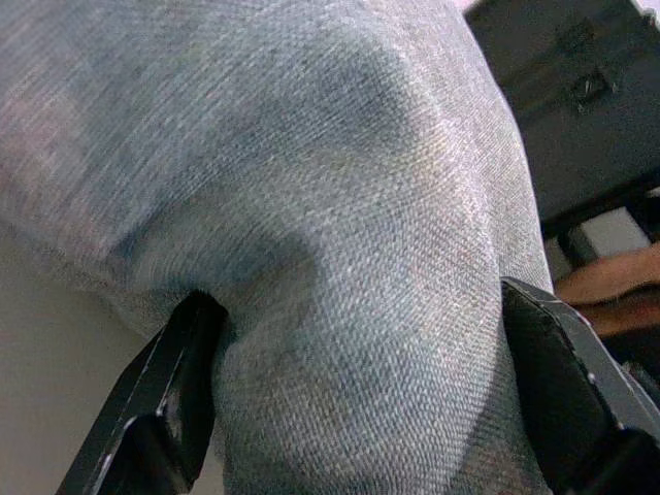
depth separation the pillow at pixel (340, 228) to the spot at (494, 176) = 5.1 centimetres
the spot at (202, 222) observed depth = 7.0 centimetres
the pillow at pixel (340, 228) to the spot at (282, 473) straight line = 4.1 centimetres
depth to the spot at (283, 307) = 6.8 centimetres
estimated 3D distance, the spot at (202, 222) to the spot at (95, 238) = 1.9 centimetres
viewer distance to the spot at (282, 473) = 6.8 centimetres
